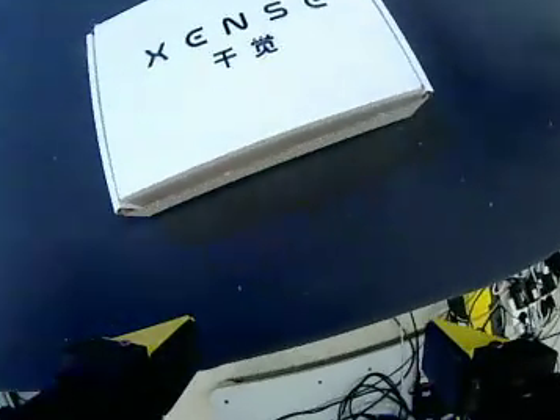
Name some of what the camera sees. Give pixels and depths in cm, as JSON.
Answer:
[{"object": "box", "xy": [254, 72], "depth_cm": 17.9}]

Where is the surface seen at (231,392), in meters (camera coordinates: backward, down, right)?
(-0.841, 0.522, -0.149)

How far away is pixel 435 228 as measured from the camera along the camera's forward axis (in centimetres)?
20.4

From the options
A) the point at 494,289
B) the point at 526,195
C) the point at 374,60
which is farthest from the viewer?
the point at 494,289

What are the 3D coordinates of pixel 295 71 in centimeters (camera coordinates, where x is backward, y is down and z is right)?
(-17.8, -7.9, 0.8)

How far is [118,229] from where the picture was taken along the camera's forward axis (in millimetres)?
213

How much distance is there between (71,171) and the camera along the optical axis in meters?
0.219

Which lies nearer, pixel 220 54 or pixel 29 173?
pixel 220 54

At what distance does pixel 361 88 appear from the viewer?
0.574ft

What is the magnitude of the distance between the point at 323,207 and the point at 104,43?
0.634 feet

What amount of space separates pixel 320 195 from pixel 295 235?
0.100 ft

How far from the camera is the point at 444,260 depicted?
0.664ft

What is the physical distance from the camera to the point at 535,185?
0.203m

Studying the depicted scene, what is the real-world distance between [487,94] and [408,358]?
0.828 m

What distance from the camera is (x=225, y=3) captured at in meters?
0.186

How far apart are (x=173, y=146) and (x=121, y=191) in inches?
1.59

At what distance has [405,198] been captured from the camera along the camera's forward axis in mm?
207
